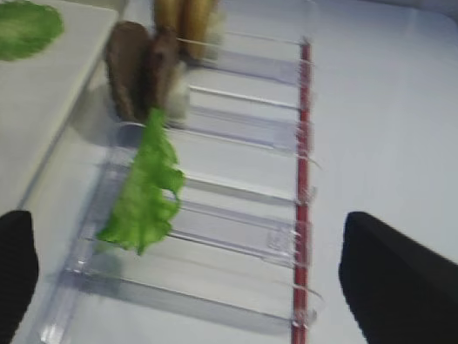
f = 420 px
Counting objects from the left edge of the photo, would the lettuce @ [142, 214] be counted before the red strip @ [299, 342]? yes
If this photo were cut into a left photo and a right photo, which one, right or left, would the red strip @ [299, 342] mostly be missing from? left
